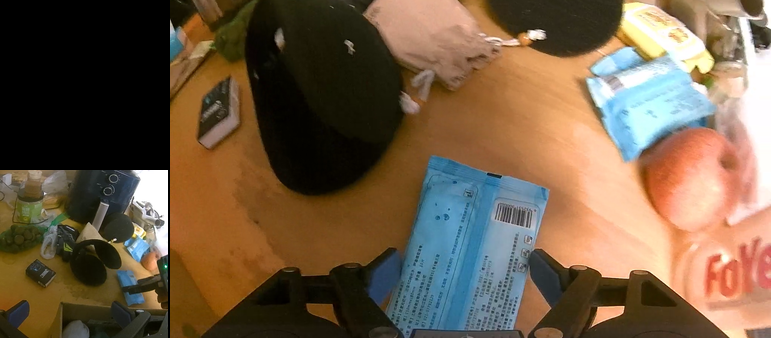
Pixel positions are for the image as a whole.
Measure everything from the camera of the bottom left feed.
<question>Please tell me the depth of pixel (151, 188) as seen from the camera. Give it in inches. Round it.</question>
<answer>32 inches, roughly.</answer>
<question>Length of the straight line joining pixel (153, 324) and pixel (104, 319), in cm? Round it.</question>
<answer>Straight line: 17 centimeters.</answer>
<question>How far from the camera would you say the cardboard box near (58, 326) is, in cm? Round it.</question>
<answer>Approximately 18 centimeters.</answer>
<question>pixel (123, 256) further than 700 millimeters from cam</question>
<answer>No</answer>
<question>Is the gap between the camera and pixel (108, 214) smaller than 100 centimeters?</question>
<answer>Yes</answer>
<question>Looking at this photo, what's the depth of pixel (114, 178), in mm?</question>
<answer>It's roughly 437 millimeters from the lens.</answer>
